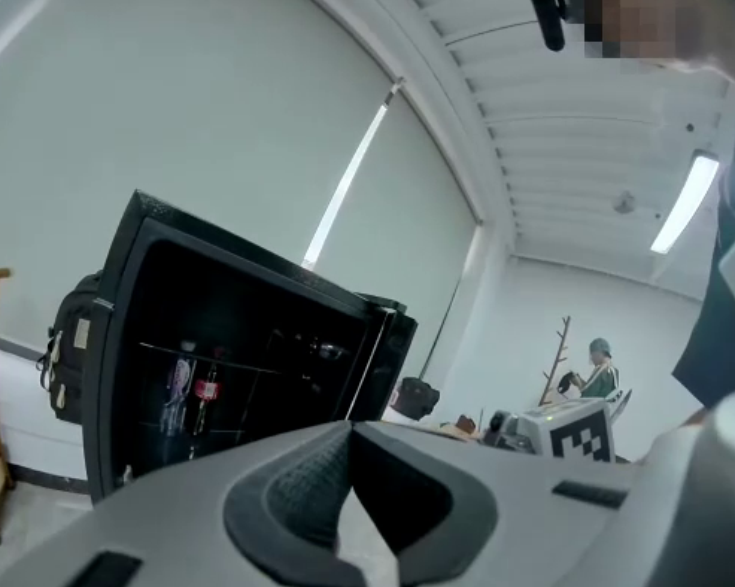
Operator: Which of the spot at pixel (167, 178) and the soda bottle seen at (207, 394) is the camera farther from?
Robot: The spot at pixel (167, 178)
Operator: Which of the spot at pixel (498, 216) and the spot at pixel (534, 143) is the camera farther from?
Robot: The spot at pixel (498, 216)
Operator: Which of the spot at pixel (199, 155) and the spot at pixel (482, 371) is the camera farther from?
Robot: The spot at pixel (482, 371)
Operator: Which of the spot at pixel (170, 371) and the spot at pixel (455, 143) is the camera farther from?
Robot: The spot at pixel (455, 143)
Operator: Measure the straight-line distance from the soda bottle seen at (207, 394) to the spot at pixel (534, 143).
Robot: 2.711 m
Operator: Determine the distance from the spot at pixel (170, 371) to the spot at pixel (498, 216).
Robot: 3.034 m
